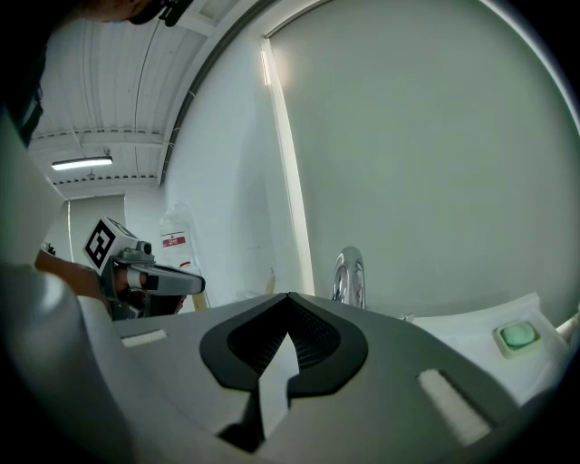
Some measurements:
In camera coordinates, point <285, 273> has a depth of 46.2 cm.
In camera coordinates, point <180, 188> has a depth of 125.3 cm.
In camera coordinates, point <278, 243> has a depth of 45.2 cm.
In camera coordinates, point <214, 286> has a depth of 85.9 cm.
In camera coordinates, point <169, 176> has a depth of 185.5 cm.
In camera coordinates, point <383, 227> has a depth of 37.6 cm.
